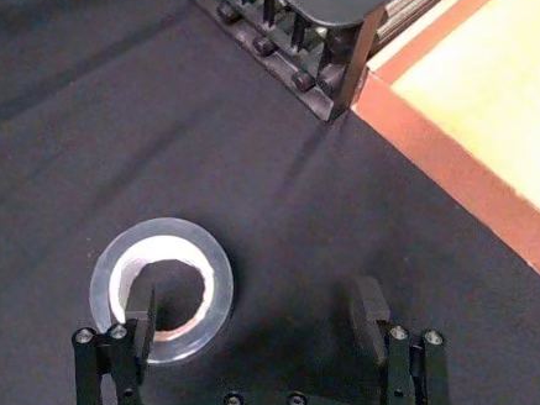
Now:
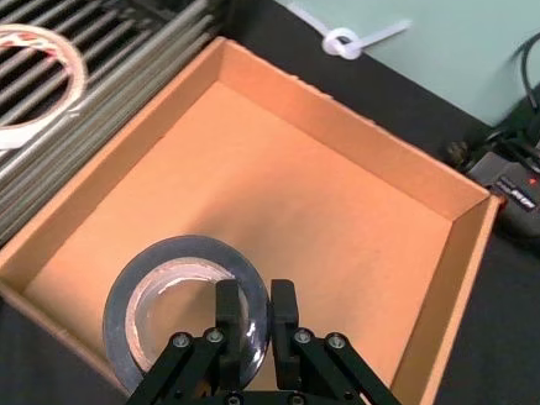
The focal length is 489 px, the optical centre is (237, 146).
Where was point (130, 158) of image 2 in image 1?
[475, 3]
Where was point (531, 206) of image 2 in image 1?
out of view
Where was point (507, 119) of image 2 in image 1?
out of view
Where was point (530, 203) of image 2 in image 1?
out of view
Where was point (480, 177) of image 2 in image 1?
out of view
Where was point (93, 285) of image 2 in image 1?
[433, 113]
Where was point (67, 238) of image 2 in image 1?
[407, 68]
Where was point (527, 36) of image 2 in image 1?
out of view
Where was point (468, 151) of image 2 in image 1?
out of view
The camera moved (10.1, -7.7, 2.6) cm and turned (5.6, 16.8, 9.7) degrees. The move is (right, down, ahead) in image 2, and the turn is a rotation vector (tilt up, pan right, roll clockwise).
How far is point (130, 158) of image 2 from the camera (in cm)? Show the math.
Match in image 1: (475, 3)
Lens distortion: small
With the camera's turn undone = (475, 3) rotated by (-5.6, -16.8, -9.7) degrees = (293, 41)
Shift in x = 293 - 130 = 163 px
Pixels from centre = 293 - 237 = 56 px
Depth = (focal length * move right - pixels from centre * move ahead) / shift = (489 * 10.1 - 56 * 2.6) / 163 = (4938.9 - 145.6) / 163 = 4793.3 / 163 = 29.4 cm
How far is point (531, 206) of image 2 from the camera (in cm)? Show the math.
Match in image 1: out of view, so can't triangulate
Estimated depth ~ 29.4 cm
